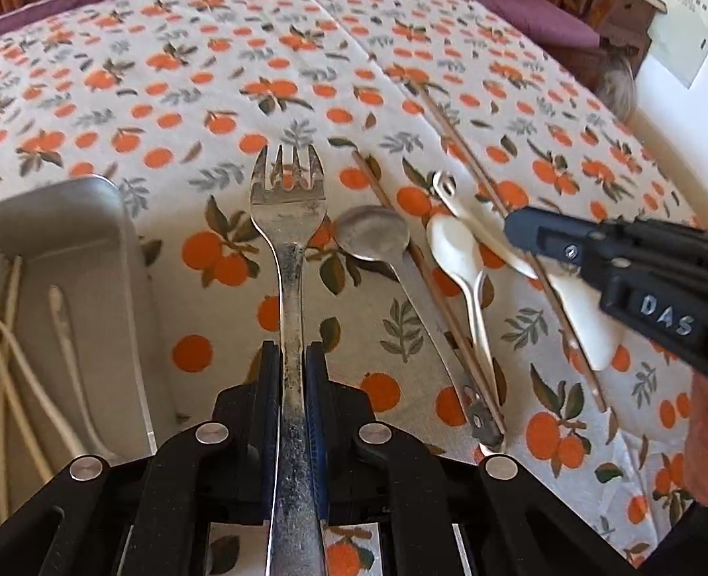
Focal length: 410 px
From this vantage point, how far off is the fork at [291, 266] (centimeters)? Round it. 14
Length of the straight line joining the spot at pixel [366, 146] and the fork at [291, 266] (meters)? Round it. 0.18
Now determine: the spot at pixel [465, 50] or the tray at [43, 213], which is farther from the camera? spot at pixel [465, 50]
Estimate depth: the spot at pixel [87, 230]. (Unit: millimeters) 200
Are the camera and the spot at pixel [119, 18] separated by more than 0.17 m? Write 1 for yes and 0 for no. 1
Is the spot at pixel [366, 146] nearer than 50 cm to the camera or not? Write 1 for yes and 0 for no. 1
